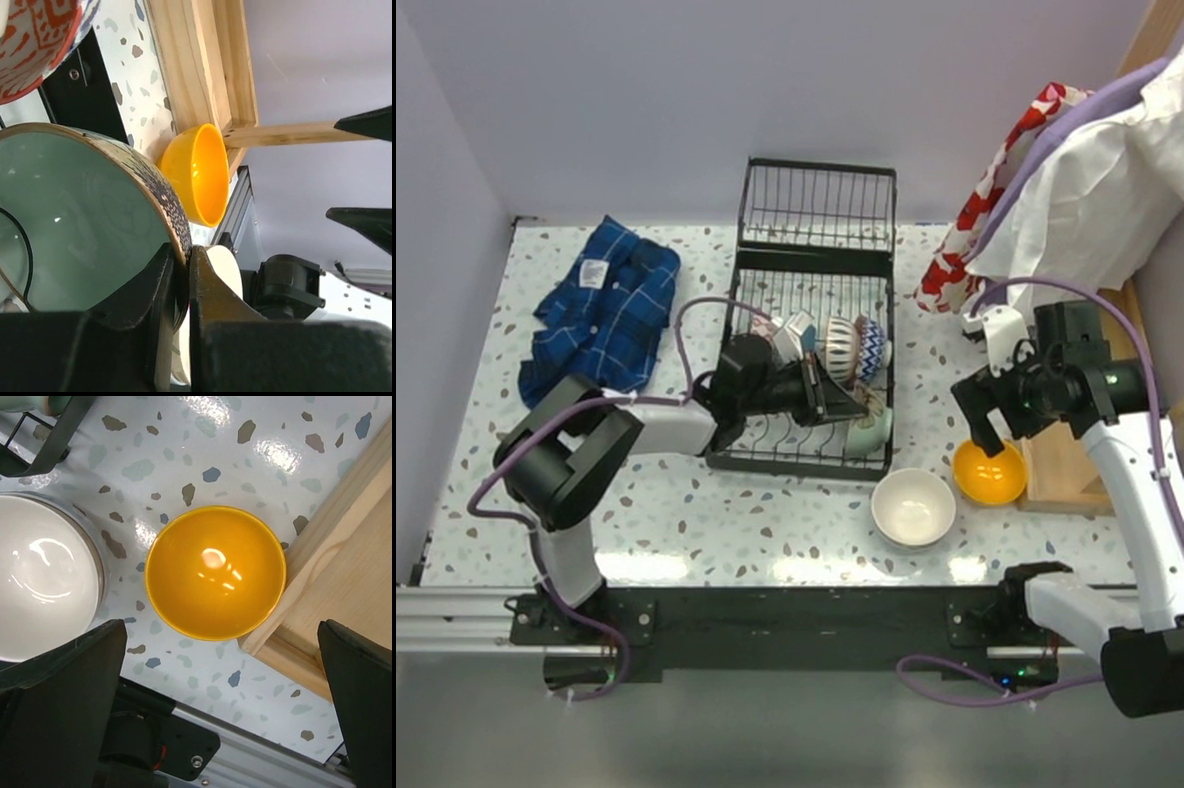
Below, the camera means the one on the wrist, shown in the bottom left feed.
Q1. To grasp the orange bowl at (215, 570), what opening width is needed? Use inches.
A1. 4.3 inches

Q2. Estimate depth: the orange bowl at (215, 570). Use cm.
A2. 30.5 centimeters

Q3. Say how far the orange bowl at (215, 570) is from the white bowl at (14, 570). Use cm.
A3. 18.2 centimeters

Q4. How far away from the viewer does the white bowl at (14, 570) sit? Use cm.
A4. 30.8 centimeters

